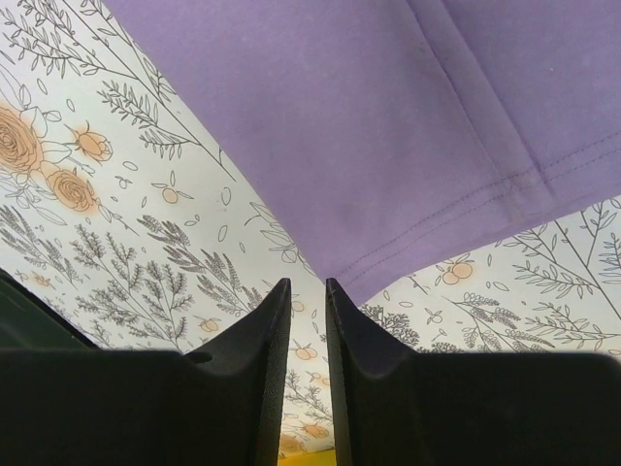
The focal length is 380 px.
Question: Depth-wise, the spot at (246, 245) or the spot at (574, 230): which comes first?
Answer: The spot at (574, 230)

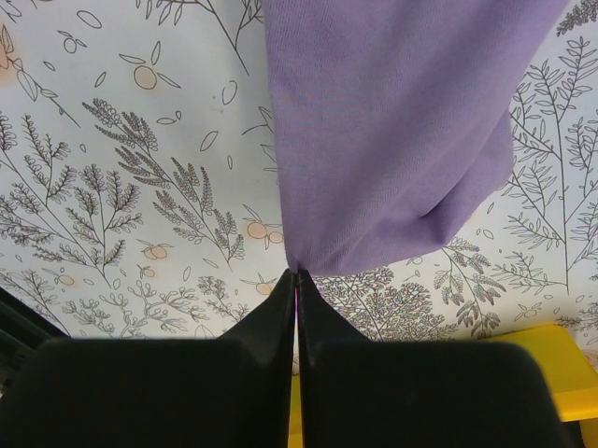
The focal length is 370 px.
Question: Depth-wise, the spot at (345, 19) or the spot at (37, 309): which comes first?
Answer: The spot at (345, 19)

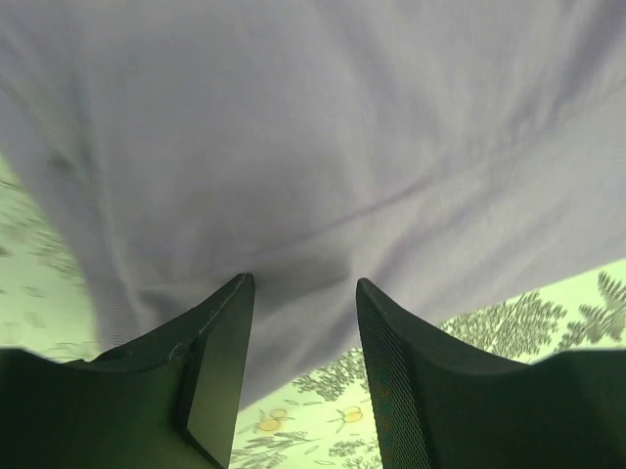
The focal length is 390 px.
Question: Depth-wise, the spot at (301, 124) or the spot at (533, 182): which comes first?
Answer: The spot at (301, 124)

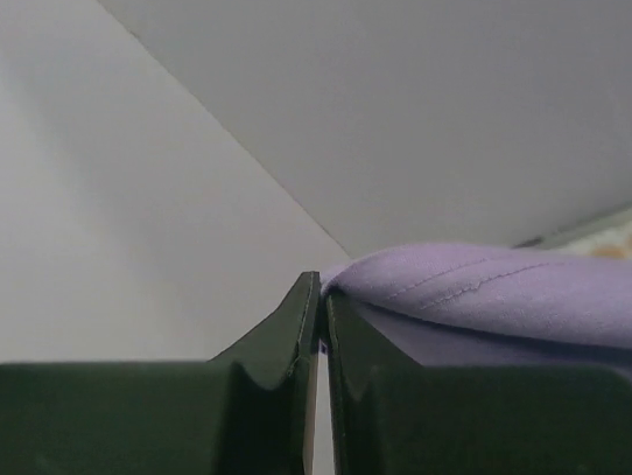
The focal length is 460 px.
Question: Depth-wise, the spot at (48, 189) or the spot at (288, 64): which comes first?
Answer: The spot at (48, 189)

